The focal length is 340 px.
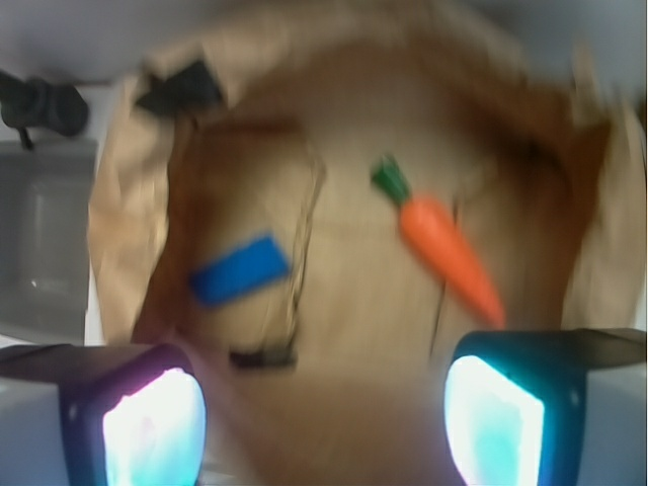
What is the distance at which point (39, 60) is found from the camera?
233 mm

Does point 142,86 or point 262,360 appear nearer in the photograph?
point 142,86

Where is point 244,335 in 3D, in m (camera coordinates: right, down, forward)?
(-0.046, 0.063, 0.240)

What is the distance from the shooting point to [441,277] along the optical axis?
230 mm

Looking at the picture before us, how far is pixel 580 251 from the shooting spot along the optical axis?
0.433ft

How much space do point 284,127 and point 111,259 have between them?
151 mm

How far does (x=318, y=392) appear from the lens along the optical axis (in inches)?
9.42

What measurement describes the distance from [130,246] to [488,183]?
21.8cm

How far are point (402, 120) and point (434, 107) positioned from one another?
23mm

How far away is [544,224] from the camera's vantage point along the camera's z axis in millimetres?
210

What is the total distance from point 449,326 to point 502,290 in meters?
0.044

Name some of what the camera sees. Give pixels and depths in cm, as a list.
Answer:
- orange carrot [446, 253]: 21.1 cm

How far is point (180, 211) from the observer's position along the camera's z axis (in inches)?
9.66

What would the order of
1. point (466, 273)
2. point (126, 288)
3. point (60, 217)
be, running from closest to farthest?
point (126, 288) → point (466, 273) → point (60, 217)

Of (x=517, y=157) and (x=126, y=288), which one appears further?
(x=517, y=157)

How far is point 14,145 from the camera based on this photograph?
285 mm

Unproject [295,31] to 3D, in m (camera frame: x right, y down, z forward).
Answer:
(-0.006, -0.096, 0.144)

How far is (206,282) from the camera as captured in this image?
22.6 cm
